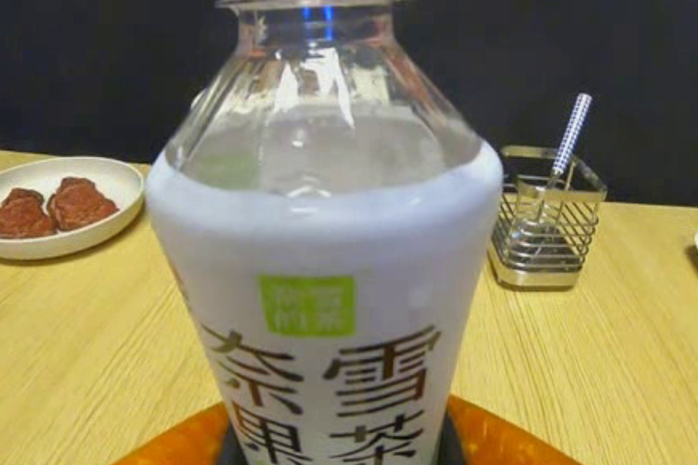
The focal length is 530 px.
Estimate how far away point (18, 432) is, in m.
0.23
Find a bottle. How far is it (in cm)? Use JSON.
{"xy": [326, 175], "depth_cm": 7.1}
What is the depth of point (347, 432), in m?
0.09
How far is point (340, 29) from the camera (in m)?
0.08
